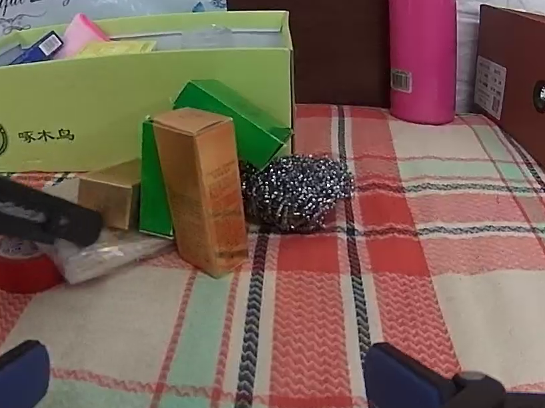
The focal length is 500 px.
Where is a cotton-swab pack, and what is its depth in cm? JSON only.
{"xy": [107, 257], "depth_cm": 24.9}
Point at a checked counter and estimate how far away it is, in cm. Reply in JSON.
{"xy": [504, 273], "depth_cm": 23.0}
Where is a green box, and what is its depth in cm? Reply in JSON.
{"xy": [97, 119], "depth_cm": 33.5}
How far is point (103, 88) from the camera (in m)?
0.321
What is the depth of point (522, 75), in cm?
33.5
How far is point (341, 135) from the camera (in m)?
0.383
